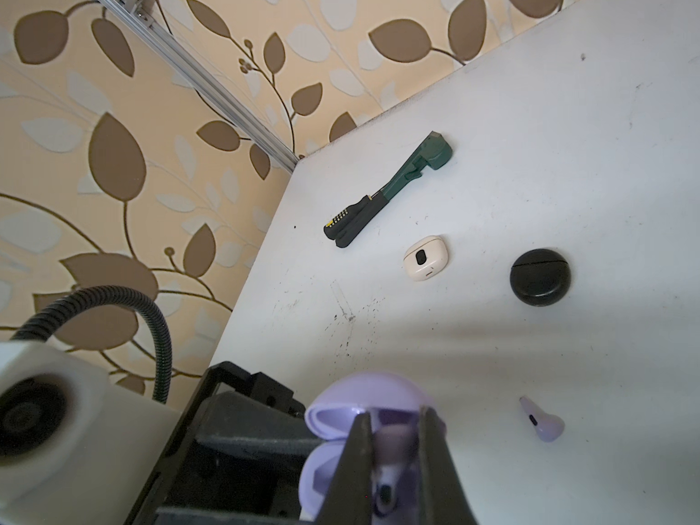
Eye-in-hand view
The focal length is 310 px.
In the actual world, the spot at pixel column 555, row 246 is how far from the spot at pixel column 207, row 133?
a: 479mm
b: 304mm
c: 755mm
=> c
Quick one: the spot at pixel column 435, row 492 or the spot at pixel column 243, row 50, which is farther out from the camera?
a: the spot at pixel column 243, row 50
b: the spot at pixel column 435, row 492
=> a
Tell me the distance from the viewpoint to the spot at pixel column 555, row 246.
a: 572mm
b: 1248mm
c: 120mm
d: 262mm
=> d
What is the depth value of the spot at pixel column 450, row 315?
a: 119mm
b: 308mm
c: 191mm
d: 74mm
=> b
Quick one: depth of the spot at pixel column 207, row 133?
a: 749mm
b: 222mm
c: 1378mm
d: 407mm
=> a
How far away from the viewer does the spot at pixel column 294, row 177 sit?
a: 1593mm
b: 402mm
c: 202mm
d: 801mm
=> d
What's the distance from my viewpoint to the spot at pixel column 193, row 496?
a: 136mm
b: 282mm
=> a
